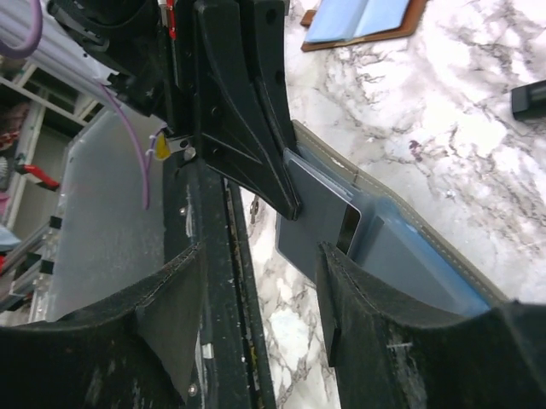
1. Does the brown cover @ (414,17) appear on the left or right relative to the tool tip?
right
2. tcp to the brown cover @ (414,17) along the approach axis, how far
30.3 centimetres
